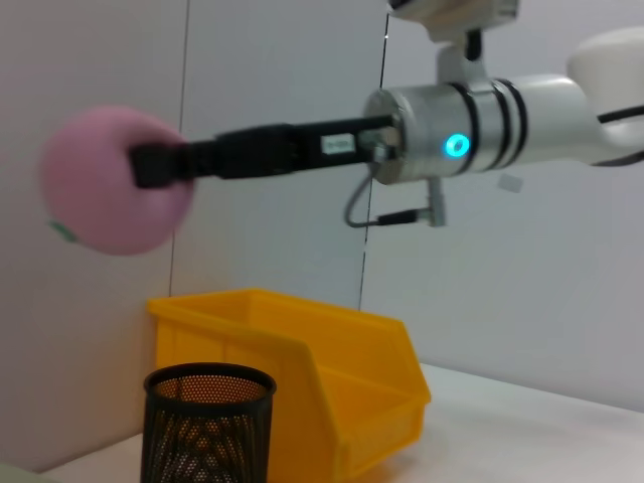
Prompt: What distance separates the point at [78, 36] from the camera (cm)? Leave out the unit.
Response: 46.1

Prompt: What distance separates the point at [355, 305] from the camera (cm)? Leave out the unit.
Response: 92.5

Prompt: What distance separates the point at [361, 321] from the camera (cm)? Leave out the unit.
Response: 56.7

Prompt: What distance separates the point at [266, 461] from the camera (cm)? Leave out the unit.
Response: 38.8

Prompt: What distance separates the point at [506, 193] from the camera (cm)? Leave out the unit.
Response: 82.7

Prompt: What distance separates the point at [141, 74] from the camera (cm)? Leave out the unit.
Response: 51.6

